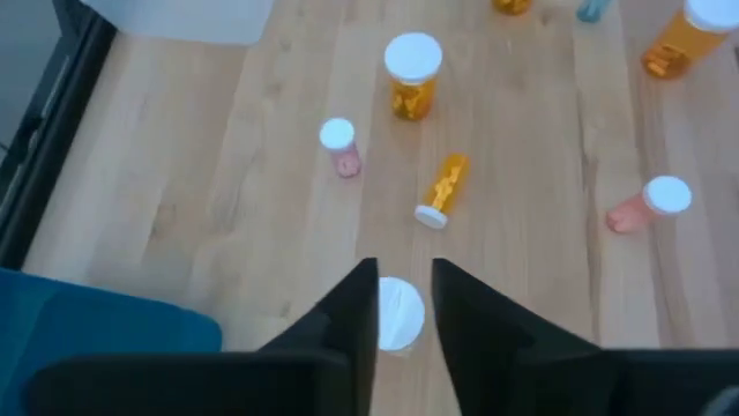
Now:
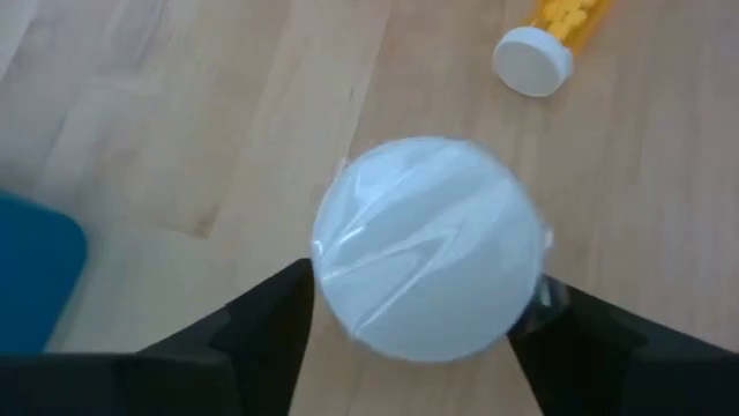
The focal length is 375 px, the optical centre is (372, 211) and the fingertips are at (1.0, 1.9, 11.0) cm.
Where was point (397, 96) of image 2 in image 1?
[373, 232]
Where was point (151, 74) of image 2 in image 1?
[239, 230]
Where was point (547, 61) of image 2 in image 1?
[435, 221]
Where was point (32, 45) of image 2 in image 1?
[162, 220]
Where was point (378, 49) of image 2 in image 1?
[359, 209]
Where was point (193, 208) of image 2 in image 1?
[278, 302]
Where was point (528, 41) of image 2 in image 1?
[426, 212]
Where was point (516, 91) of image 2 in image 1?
[428, 227]
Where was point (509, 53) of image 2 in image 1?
[420, 216]
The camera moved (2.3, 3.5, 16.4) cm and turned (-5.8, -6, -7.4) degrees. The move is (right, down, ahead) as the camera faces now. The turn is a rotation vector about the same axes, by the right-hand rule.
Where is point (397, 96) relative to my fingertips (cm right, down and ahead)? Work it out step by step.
Same point in image 1: (373, 232)
Lens distortion: small
With the camera's turn undone = (373, 232) rotated by (5.8, 6, 7.4) degrees = (412, 197)
Parallax in y = 197 − 96 = 101 px
Pixels from centre = 197 − 211 = -14 px
Depth = (focal length × move down − pixels from centre × move ahead) / parallax = (375 × 3.5 − (-14) × 16.4) / 101 = (1312.5 − (-229.6)) / 101 = 1542.1 / 101 = 15.3 cm
Right of the camera = (x − centre x) × depth / focal length = (397 − 372) × 15.3 / 375 = 1.0 cm
Down from the camera = (y − centre y) × depth / focal length = (96 − 211) × 15.3 / 375 = -4.7 cm
Offset = (right, down, depth) − fingertips = (1.0, -4.7, 15.3) − (1.0, 1.9, 11.0) = (0.0, -6.6, 4.3) cm
Would the fingertips close on that exact spot? no
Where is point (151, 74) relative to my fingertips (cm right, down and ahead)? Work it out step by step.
Same point in image 1: (239, 230)
Lens distortion: small
With the camera's turn undone = (239, 230) rotated by (5.8, 6, 7.4) degrees = (283, 178)
Parallax in x = 283 − 151 = 132 px
Pixels from centre = 283 − 372 = -89 px
Depth = (focal length × move right − pixels from centre × move ahead) / parallax = (375 × 2.3 − (-89) × 16.4) / 132 = (862.5 − (-1459.6)) / 132 = 2322.1 / 132 = 17.6 cm
Right of the camera = (x − centre x) × depth / focal length = (151 − 372) × 17.6 / 375 = -10.4 cm
Down from the camera = (y − centre y) × depth / focal length = (74 − 211) × 17.6 / 375 = -6.4 cm
Offset = (right, down, depth) − fingertips = (-10.4, -6.4, 17.6) − (1.0, 1.9, 11.0) = (-11.4, -8.3, 6.6) cm
Would the fingertips close on that exact spot? no
